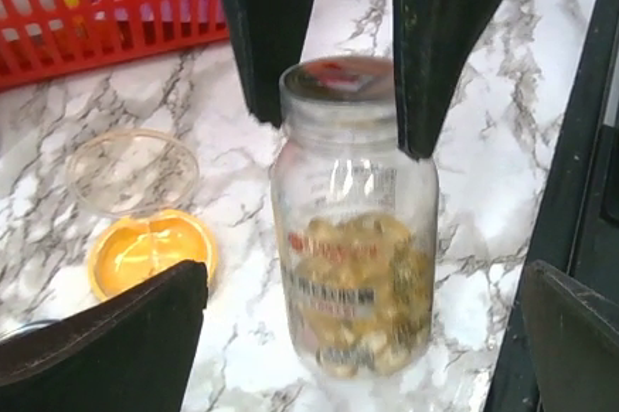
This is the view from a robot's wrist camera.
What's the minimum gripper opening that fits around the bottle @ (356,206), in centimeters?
Roughly 4.6 cm.
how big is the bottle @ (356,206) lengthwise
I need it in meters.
It's 0.097 m long.
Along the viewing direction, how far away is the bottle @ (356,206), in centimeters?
Roughly 14.3 cm.
